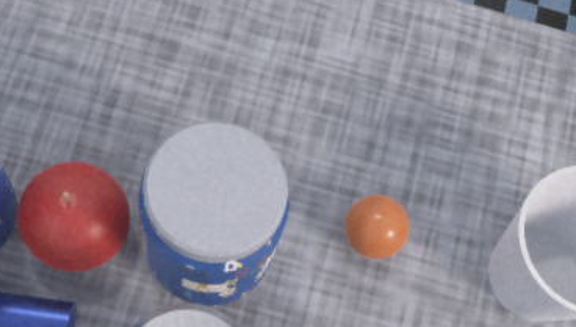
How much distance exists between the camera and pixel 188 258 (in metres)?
0.410

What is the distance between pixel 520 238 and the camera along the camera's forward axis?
448mm

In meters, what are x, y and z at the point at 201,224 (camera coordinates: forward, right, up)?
(0.400, -0.043, -0.030)

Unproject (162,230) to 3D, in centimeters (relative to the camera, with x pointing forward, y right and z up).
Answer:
(39.8, -6.2, -3.3)

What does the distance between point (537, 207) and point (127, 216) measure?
24.5 cm

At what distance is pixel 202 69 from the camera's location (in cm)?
55.3

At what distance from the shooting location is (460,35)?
1.929ft

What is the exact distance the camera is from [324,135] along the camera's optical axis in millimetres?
546

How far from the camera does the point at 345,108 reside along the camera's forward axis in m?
0.555

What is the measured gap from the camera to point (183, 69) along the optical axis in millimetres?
551

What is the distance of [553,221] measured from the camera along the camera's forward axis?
520 millimetres

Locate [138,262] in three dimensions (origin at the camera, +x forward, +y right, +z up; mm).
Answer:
(499, -92, -61)

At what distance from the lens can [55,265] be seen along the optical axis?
1.498 feet
